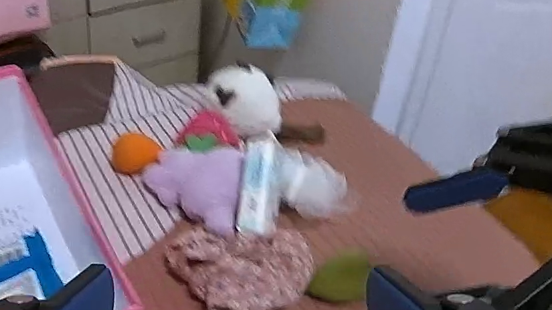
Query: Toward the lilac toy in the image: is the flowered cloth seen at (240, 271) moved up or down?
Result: up
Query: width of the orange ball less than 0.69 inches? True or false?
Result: False
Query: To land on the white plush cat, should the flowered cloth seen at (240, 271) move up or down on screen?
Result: up
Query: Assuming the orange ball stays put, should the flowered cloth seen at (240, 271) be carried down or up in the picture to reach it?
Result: up
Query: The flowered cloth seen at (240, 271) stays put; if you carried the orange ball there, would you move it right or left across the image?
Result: right
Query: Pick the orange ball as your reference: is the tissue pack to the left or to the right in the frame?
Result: right
